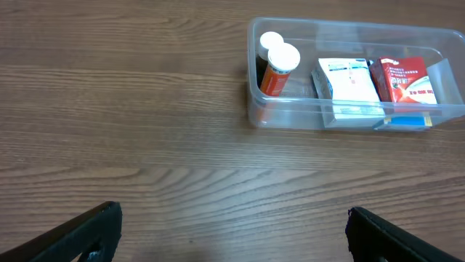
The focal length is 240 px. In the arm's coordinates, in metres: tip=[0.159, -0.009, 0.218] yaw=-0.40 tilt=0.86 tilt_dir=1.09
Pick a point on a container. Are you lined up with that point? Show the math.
Container: pixel (325, 39)
Where the gripper would land if lowered vertically: (215, 226)
Gap right in the picture ≈ 0.153 m
Gap up in the picture ≈ 0.258 m
Picture right, in the arm's axes = (cos(yaw), sin(yaw)) = (cos(-0.40), sin(-0.40)) = (0.921, -0.389)
Picture up, in the arm's axes = (-sin(yaw), cos(yaw)) = (0.389, 0.921)
Move = gap right × picture right + gap up × picture up = 0.153 × (0.921, -0.389) + 0.258 × (0.389, 0.921) = (0.241, 0.178) m
New position = tip + move = (0.159, -0.009) + (0.241, 0.178) = (0.400, 0.169) m
Length of the move = √(0.241² + 0.178²) = 0.300 m
Lined up (within 0.02 m)? 0.300 ≥ 0.02, so no
